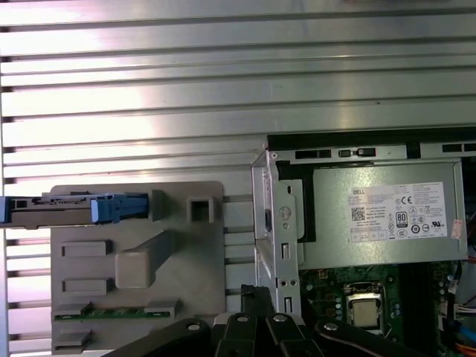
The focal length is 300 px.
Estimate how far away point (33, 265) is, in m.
0.372
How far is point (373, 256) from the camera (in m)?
0.224
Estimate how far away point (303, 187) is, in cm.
21.2
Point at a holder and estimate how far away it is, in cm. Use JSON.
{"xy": [142, 260], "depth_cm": 23.2}
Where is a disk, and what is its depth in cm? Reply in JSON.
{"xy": [65, 210], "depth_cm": 22.2}
